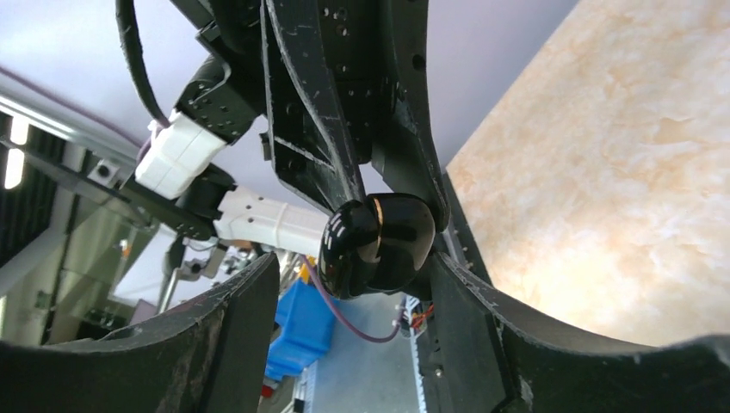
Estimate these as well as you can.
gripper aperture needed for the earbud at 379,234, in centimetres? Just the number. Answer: 4.7
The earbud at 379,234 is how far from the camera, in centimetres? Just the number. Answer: 14.1
